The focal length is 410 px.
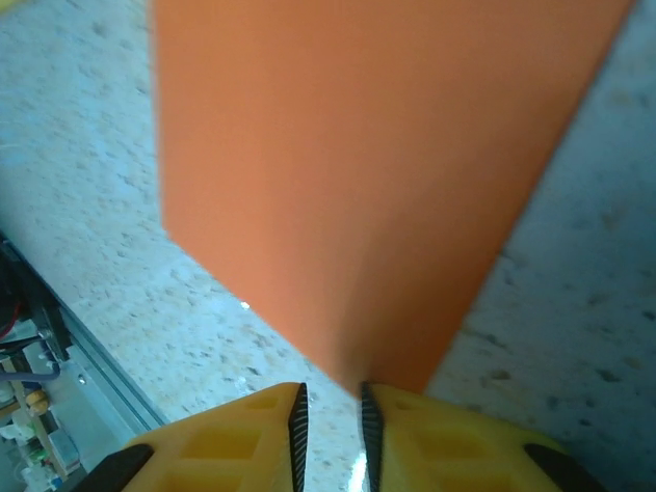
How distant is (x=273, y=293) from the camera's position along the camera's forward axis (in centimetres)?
10.4

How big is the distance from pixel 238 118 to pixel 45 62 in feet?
0.385

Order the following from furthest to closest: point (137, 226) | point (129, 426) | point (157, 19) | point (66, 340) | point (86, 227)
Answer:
point (66, 340) → point (129, 426) → point (86, 227) → point (137, 226) → point (157, 19)

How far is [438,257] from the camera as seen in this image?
0.067 metres

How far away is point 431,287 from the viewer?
0.070 metres

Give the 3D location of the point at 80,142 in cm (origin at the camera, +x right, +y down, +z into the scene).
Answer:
(-9.7, -4.1, 15.9)

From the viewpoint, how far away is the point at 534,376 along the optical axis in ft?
0.204

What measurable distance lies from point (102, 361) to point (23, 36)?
211 millimetres

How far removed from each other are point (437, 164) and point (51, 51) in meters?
0.155

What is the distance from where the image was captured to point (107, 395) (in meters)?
0.311

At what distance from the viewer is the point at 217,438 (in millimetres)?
70

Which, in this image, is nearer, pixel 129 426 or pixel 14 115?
pixel 14 115

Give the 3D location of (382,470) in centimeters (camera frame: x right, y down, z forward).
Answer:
(1.0, 4.2, 7.5)

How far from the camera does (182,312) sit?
0.150m

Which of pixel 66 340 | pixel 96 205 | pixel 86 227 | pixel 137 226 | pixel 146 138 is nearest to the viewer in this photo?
pixel 146 138

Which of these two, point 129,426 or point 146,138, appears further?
point 129,426

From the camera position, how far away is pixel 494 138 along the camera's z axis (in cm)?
5.4

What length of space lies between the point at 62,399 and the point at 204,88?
0.610 m

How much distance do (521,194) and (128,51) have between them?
0.108 m

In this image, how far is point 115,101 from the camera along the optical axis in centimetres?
12.6

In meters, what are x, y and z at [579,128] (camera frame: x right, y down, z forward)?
(0.029, -0.014, 0.047)

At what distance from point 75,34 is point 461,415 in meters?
0.153

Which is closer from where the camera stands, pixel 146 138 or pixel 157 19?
pixel 157 19
